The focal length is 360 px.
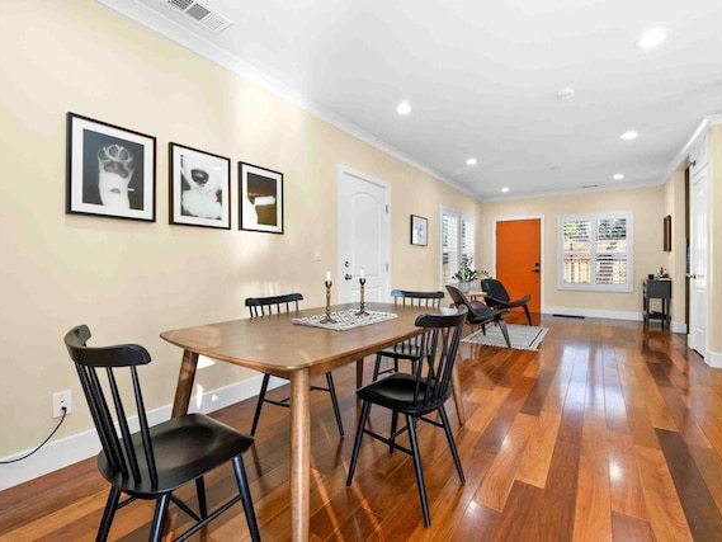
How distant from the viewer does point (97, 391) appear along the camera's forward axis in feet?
3.23

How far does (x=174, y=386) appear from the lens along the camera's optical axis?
2300 millimetres

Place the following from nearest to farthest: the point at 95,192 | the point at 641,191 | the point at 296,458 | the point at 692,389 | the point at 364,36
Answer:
1. the point at 296,458
2. the point at 95,192
3. the point at 364,36
4. the point at 692,389
5. the point at 641,191

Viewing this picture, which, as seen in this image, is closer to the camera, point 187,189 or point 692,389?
point 187,189

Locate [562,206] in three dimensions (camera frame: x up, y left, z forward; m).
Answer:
(1.28, -3.99, 7.08)

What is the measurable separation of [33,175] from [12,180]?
0.28 ft

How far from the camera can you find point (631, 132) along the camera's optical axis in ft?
13.1

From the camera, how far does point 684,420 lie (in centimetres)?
234

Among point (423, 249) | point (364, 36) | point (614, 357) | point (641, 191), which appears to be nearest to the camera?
point (364, 36)

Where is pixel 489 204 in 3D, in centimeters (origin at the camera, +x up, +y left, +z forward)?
(145, -281, 785)

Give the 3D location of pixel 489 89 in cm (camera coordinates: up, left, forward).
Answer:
(154, -109, 303)

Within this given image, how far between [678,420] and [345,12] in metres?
3.31

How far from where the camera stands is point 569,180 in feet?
20.4

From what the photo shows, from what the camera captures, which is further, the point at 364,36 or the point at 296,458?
the point at 364,36

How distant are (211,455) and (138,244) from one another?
1.50 metres

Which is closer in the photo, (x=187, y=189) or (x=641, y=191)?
(x=187, y=189)

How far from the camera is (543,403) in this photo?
8.71 feet

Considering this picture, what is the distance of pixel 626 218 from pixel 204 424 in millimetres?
7662

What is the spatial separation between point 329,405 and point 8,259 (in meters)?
1.99

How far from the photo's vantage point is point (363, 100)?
3253 millimetres

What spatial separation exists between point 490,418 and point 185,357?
1.93 m

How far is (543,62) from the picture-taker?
261cm

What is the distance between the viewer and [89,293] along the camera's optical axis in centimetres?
192
